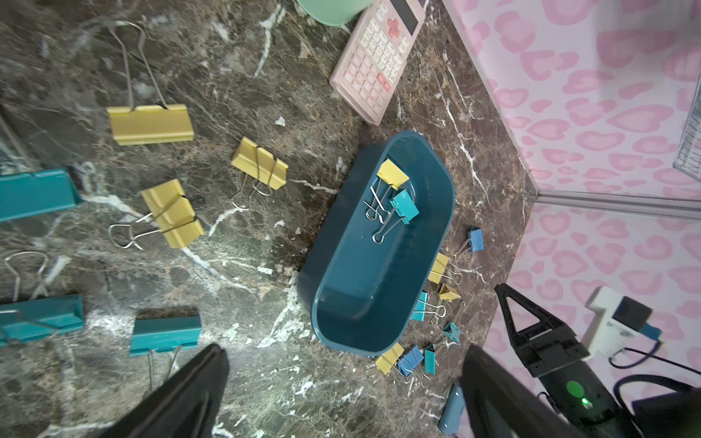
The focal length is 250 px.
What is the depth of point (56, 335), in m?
0.186
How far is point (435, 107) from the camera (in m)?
0.392
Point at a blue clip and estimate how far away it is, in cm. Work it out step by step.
Position in the image: (159, 335)
Edge pixels: (163, 318), (166, 351)
Size in pixels = sqrt((166 - 163)**2 + (351 - 318)**2) = 33 px
Real size ~ 2.8 cm
Distance = focal length * real size / size in pixels = 250 * 2.8 / 33 = 21.2 cm
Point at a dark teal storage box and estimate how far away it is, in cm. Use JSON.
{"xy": [361, 281], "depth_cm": 35.7}
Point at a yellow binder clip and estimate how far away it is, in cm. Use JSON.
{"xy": [144, 123], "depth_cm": 18.6}
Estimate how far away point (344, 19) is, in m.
0.263
